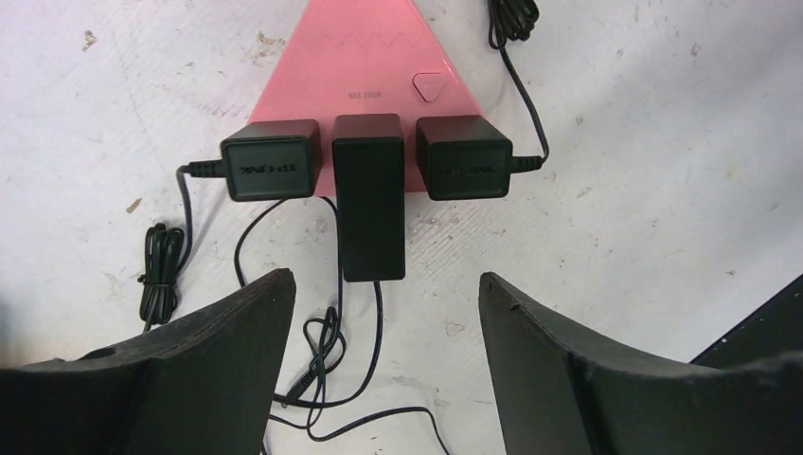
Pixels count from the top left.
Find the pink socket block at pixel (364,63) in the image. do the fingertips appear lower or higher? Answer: In the image, the fingertips appear lower than the pink socket block at pixel (364,63).
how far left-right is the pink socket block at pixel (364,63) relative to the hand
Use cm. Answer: My estimate is 1.3 cm left.
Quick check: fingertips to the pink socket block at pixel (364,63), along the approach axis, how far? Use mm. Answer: Close to 103 mm.
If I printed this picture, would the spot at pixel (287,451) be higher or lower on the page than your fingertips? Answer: The spot at pixel (287,451) is lower in the picture.
